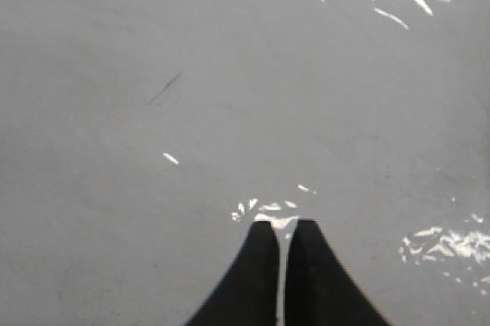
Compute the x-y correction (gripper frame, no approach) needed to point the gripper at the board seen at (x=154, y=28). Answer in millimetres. 49 millimetres to the left, 27 millimetres up
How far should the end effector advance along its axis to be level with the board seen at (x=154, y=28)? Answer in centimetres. 10.7 centimetres
